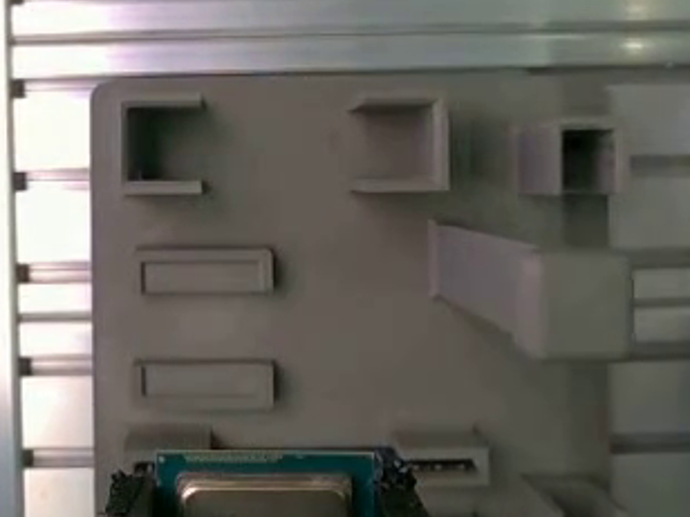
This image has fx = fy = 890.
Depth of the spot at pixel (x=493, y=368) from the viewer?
0.393 m
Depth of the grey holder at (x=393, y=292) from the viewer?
0.383 m
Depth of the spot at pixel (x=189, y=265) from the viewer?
0.361 m
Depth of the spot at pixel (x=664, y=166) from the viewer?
0.402 m
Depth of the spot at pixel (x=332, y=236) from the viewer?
0.377 m
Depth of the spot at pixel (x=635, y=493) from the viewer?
0.414 m
